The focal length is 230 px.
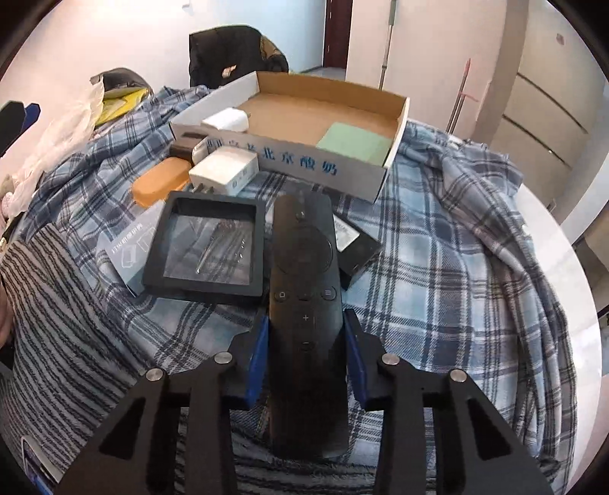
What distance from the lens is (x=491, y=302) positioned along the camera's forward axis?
0.440 feet

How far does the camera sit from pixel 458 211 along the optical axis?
178 mm

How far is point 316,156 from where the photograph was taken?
0.556 feet

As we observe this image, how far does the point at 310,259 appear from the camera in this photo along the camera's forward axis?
0.371ft

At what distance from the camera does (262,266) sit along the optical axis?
0.129 meters

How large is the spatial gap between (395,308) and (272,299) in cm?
7.8

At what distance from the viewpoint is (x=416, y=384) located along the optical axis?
61mm

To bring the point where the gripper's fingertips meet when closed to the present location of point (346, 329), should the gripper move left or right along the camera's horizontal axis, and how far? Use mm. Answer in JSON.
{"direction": "right", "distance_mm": 18}

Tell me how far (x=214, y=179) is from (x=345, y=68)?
437.6cm

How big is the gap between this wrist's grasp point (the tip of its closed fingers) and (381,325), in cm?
4.5

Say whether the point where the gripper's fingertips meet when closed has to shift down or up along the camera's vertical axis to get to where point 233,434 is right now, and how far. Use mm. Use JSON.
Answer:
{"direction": "down", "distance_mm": 52}

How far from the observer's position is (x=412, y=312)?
13.3cm

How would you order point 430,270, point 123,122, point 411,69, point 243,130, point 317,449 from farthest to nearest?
point 411,69 > point 123,122 > point 243,130 > point 430,270 > point 317,449

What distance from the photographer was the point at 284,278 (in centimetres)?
10.9

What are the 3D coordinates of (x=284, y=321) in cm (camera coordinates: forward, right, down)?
(10.1, -0.8, 3.0)

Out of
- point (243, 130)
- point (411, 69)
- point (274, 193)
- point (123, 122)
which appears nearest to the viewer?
point (274, 193)

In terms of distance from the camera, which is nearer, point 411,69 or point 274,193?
point 274,193

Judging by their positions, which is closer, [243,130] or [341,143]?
[341,143]

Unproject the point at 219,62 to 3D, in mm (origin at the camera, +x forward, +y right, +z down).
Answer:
(981, -504, -1152)

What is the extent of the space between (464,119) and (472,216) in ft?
4.895

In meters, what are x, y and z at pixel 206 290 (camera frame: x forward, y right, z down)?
(0.117, -0.052, 0.019)

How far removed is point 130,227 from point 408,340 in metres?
0.209

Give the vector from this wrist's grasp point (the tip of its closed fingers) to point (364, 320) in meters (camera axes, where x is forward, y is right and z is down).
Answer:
(0.002, 0.035, 0.003)

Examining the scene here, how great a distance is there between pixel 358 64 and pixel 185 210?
5.338 feet

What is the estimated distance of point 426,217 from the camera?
0.593 ft

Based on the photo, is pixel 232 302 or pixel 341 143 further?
pixel 341 143

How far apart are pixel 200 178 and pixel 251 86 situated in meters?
0.229
